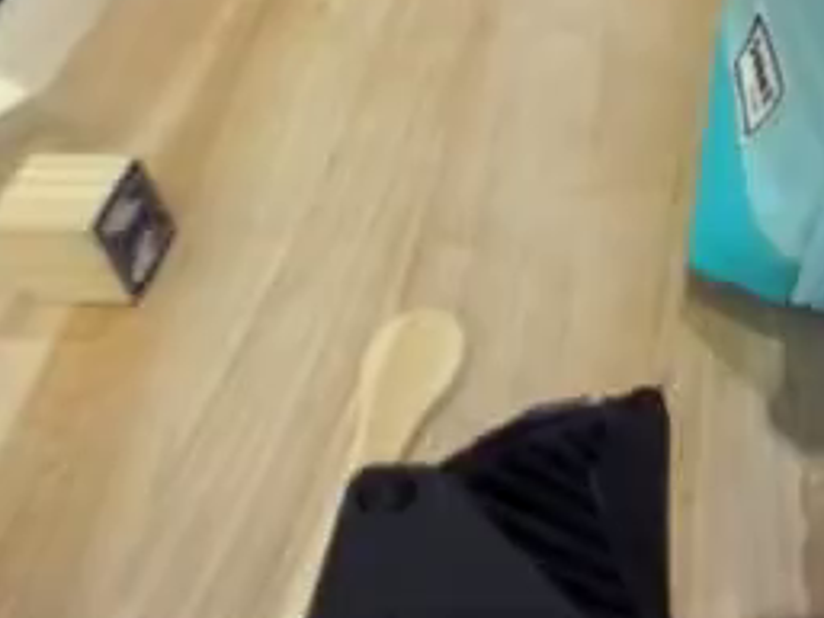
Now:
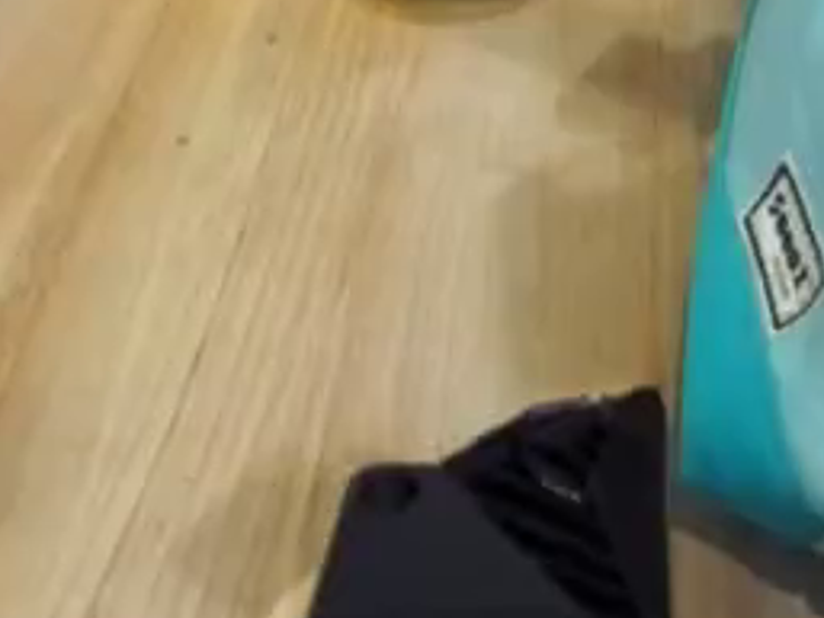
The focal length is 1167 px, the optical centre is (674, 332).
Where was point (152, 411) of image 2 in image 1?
[295, 203]
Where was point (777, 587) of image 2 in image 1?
[756, 338]
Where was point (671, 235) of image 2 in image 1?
[707, 84]
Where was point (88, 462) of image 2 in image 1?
[248, 236]
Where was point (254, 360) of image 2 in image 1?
[372, 169]
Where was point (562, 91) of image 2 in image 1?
out of view
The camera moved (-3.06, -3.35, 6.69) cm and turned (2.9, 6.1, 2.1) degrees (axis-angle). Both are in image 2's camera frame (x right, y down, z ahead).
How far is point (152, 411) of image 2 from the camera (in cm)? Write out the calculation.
Match in image 1: (295, 203)
Lens distortion: small
With the camera's turn undone = (295, 203) rotated by (-2.9, -6.1, -2.1) degrees = (150, 275)
Disparity in y = 275 - 411 = -136 px
Pixels from centre = 275 - 332 = -57 px
Depth = (focal length * move down - pixels from centre * move ahead) / disparity = (1167 * (-3.35) - (-57) * 6.69) / (-136) = (-3909.45 - (-381.33)) / (-136) = -3528.12 / (-136) = 25.9 cm
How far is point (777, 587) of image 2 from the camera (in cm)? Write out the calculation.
Match in image 1: (756, 338)
Lens distortion: small
With the camera's turn undone = (756, 338) rotated by (-2.9, -6.1, -2.1) degrees = (633, 396)
Disparity in y = 396 - 587 = -191 px
Pixels from centre = 396 - 332 = 64 px
Depth = (focal length * move down - pixels from centre * move ahead) / disparity = (1167 * (-3.35) - 64 * 6.69) / (-191) = (-3909.45 - 428.16) / (-191) = -4337.61 / (-191) = 22.7 cm
